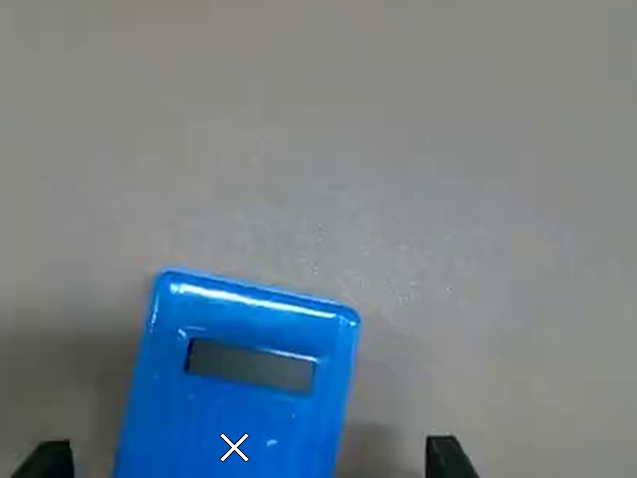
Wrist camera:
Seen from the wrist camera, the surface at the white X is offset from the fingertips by 0.4 centimetres to the left.
